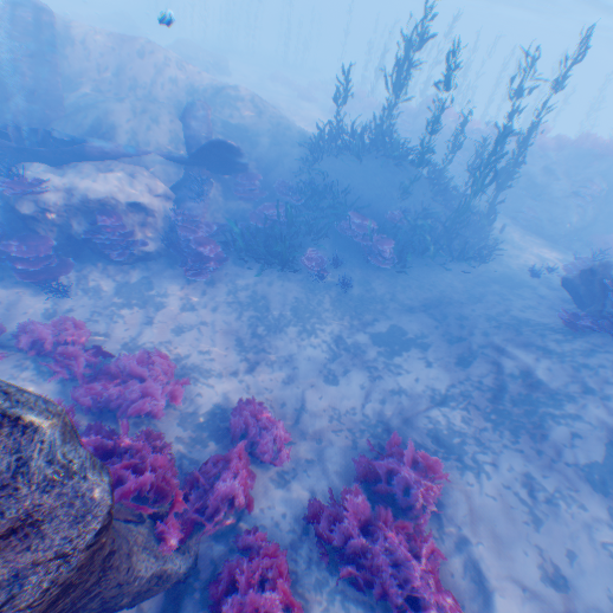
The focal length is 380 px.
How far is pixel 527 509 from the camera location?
253 inches

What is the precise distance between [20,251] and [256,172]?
27.3ft

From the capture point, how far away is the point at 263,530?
19.1 ft

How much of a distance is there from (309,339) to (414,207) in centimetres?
725

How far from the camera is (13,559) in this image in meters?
3.19

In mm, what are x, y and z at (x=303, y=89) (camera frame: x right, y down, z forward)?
(-196, -19985, 34386)

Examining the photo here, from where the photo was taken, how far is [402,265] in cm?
1295

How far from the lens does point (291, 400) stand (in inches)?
356

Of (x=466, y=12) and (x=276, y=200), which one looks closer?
(x=276, y=200)

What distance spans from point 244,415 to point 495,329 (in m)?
7.03

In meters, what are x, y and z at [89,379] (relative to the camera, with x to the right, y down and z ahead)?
(-4.39, 1.47, 7.98)

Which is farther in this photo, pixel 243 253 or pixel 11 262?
pixel 243 253

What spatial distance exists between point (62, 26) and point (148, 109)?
305 inches

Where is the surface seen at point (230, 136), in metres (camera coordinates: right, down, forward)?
(-3.01, -6.81, 15.16)

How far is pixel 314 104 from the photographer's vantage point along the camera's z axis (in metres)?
31.4

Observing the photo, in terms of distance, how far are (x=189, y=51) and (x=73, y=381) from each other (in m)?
30.1

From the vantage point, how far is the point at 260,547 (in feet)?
17.3

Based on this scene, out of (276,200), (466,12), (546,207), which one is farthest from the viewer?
(466,12)

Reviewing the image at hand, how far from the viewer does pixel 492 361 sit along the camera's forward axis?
9.16 meters

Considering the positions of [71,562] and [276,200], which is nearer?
[71,562]

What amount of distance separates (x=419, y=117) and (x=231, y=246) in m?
17.3

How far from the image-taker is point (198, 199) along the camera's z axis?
1312cm

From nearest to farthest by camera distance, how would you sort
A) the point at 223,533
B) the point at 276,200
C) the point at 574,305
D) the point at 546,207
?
the point at 223,533 → the point at 574,305 → the point at 276,200 → the point at 546,207
